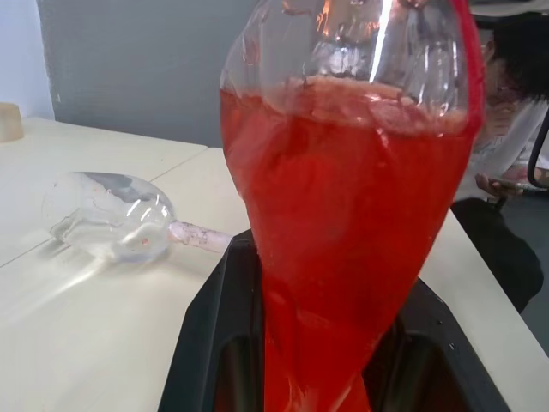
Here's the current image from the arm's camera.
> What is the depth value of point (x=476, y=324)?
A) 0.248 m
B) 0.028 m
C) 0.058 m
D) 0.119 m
A)
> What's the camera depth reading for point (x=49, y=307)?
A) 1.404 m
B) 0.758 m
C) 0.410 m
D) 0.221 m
D)
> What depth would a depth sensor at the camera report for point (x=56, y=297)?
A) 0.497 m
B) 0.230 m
B)
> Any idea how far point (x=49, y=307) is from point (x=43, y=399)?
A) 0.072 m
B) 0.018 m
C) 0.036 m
A)
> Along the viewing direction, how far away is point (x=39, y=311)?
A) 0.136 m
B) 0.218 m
B)
